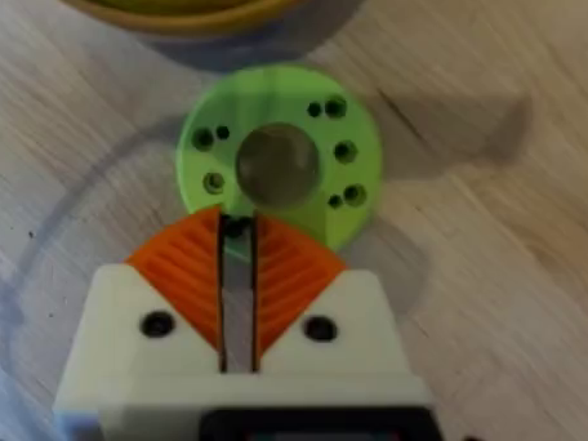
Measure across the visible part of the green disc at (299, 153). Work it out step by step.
True size ≈ 8.5 cm
Edge pixels: (186, 123), (379, 174)
Size in pixels = √((379 - 186)² + (174 - 123)²) = 200 px
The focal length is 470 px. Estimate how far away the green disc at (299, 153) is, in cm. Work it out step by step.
Distance from the camera = focal length · true size / size in pixels = 470 · 8.5 / 200 = 20.0 cm
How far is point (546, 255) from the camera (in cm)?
22.1
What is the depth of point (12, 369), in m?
0.239
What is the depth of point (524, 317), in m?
0.225
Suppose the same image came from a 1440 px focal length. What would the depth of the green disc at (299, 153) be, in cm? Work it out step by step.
Distance from the camera = focal length · true size / size in pixels = 1440 · 8.5 / 200 = 61.2 cm
